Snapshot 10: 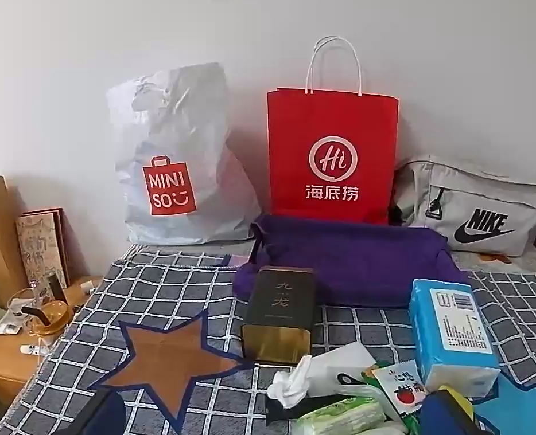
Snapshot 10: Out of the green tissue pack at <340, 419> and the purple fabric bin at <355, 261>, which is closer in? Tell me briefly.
The green tissue pack, by the look of it.
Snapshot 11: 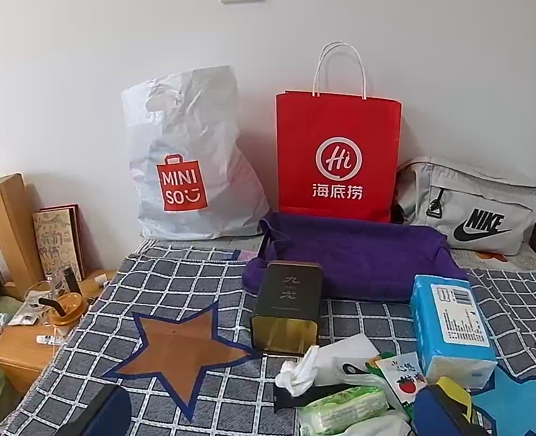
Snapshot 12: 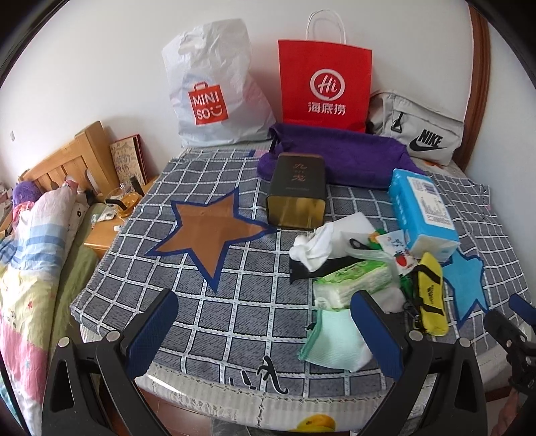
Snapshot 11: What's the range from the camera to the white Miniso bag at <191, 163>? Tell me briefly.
It's 55.9 centimetres away.
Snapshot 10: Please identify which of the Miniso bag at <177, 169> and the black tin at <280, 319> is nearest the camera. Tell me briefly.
The black tin, I think.
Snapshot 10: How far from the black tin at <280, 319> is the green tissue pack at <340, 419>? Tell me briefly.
It's about 14.1 centimetres.
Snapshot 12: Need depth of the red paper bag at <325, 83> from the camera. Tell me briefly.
That's 38.8 centimetres.
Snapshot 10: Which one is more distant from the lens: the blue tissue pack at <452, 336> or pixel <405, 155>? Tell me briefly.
It's pixel <405, 155>.
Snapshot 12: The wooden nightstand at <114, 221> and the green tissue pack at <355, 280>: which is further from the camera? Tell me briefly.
Looks like the wooden nightstand.
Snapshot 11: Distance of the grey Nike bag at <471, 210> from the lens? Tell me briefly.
Roughly 60.1 centimetres.
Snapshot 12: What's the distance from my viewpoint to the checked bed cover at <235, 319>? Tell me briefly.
21.8 centimetres from the camera.
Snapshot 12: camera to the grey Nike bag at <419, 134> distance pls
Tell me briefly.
It's 40.0 centimetres away.
